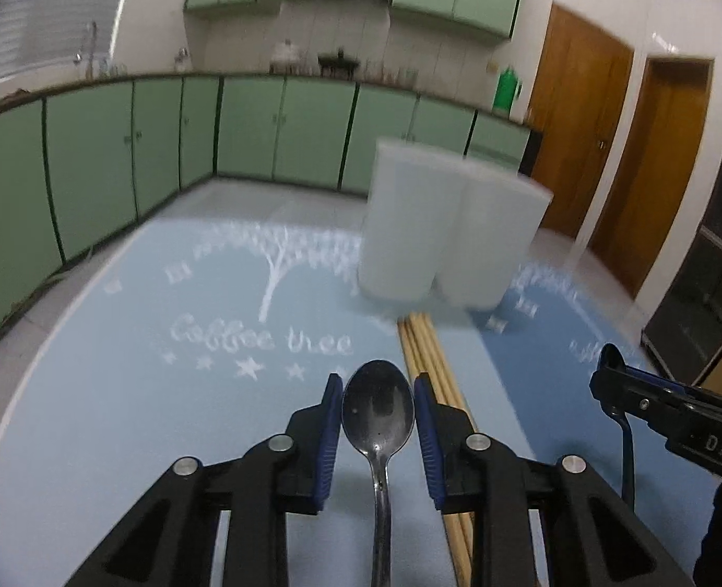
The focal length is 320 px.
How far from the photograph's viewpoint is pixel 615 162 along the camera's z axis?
76.53 inches

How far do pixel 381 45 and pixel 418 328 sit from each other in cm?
250.0

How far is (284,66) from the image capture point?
69.54 inches

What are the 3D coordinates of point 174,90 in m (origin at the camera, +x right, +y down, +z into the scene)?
(-1.025, -1.096, 1.250)

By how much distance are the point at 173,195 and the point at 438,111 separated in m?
1.714

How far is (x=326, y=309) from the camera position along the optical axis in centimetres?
25.5

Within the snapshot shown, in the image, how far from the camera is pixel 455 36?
172.5 cm

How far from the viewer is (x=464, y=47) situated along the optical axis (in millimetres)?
1793

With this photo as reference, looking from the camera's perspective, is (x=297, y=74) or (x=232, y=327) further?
(x=297, y=74)

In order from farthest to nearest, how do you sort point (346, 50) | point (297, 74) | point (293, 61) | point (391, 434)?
point (346, 50) > point (293, 61) > point (297, 74) > point (391, 434)

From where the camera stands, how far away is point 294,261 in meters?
0.304

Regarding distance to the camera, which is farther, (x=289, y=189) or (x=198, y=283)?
(x=289, y=189)

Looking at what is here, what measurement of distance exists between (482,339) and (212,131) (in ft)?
7.371

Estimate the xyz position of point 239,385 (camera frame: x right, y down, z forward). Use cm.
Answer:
(-7.5, 5.6, 18.0)

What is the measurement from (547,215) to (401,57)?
1.825 metres

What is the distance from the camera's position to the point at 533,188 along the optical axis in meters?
0.257

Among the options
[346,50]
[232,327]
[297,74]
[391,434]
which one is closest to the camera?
[391,434]

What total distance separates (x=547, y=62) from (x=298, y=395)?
9.330 ft

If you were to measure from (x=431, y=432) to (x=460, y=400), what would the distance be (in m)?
0.117

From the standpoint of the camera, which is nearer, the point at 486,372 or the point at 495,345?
the point at 486,372

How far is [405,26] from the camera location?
175.9 cm

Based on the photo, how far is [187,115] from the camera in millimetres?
1471

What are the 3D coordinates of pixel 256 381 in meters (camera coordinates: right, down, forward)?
(-0.065, 0.054, 0.186)
